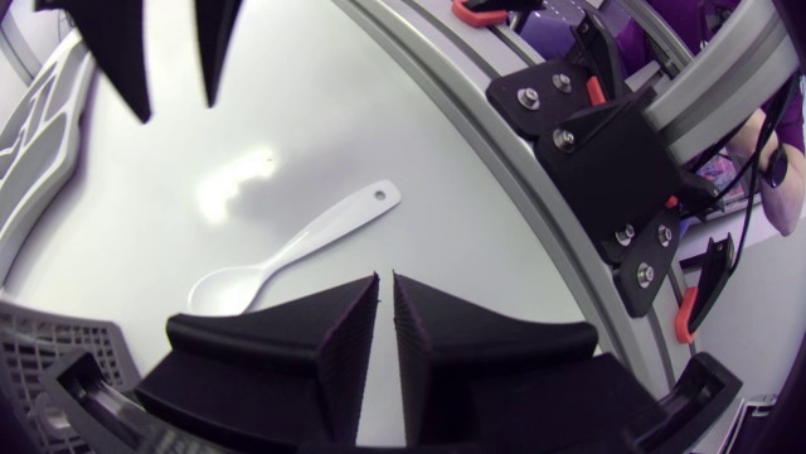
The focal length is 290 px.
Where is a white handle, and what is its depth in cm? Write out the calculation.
Position in the image: (375, 199)
Endpoints: (271, 257), (396, 187)
Span in the image = √((396 - 271)² + (257 - 187)²) = 143 px
Physical span ≈ 7.9 cm
Depth = focal length × physical span / span in the image = 290 × 7.9 / 143 = 16.0 cm
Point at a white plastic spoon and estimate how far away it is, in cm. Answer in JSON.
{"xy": [224, 290], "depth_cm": 13.1}
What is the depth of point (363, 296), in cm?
8.1
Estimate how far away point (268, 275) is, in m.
0.138
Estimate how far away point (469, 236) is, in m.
0.156
